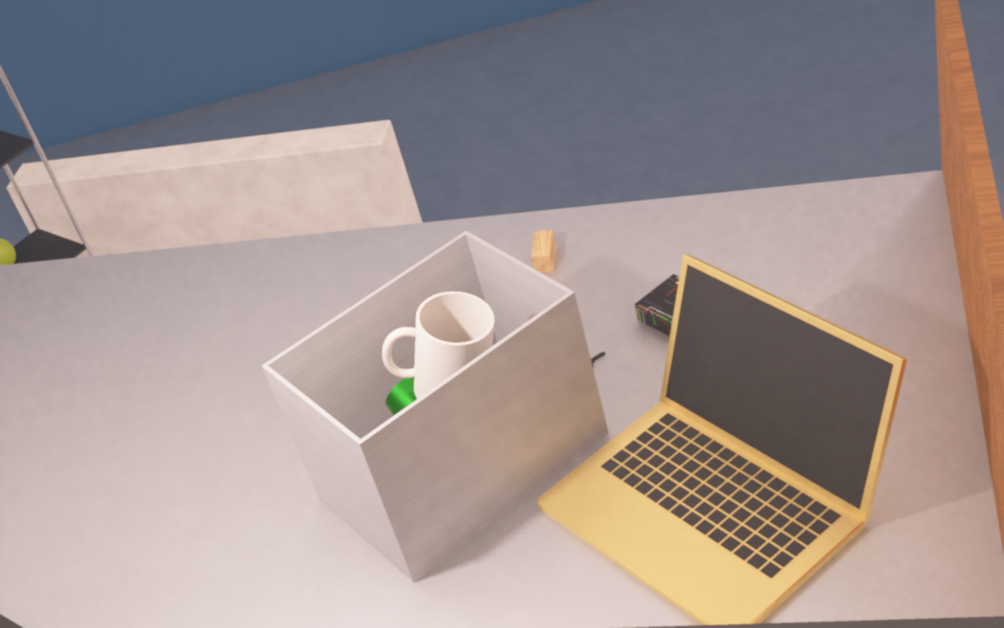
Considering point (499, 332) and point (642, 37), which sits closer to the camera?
point (499, 332)

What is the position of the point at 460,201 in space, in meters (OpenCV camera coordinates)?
(-0.100, -0.274, 3.574)

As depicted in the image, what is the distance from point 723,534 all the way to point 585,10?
111.53 inches

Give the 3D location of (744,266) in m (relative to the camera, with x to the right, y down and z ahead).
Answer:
(0.322, -0.063, 1.946)

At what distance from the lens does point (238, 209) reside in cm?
295.8

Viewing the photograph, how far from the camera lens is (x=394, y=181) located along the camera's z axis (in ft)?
9.408

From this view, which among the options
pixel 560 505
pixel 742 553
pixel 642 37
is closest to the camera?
pixel 742 553

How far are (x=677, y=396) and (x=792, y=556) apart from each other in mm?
274

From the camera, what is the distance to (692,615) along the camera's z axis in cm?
151.1

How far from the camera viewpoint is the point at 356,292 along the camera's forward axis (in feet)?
6.874

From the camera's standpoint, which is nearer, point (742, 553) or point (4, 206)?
point (742, 553)

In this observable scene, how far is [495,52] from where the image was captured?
4.114 meters

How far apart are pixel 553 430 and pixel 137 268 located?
34.50 inches

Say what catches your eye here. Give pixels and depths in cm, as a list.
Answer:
- block [543, 251]: 202.0 cm

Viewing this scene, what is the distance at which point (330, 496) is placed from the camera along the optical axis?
1727 mm

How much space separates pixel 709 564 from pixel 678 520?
0.246 feet

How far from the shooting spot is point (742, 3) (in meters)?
4.020

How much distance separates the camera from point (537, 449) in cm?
168.8
